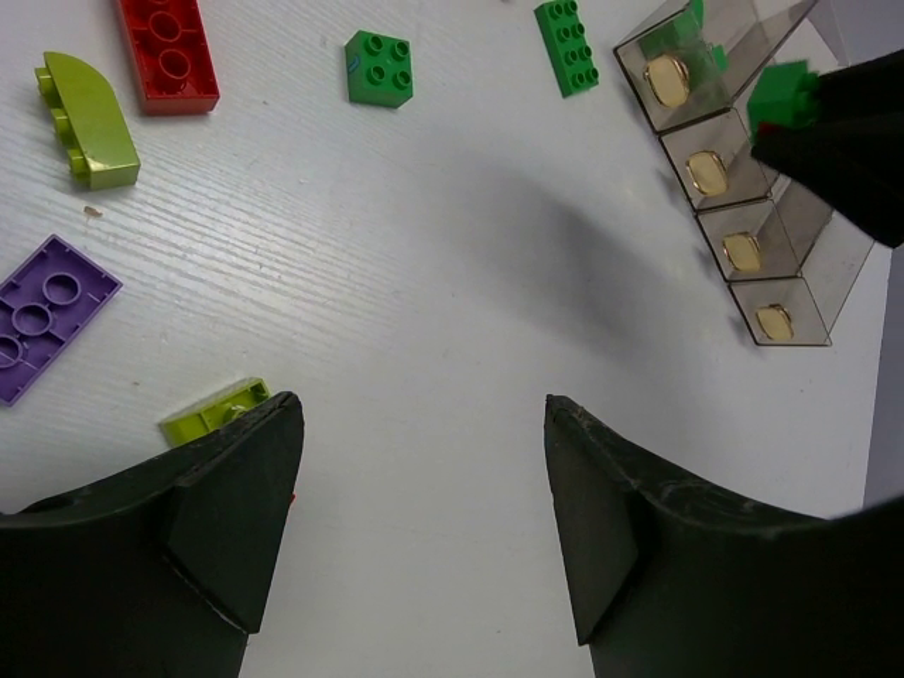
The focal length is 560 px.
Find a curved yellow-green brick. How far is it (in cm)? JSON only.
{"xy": [88, 120], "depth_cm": 21.9}
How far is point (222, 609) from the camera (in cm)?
9.6
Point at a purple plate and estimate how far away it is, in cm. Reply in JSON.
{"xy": [43, 318], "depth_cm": 22.2}
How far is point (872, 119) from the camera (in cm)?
23.6
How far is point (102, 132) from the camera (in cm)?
22.2
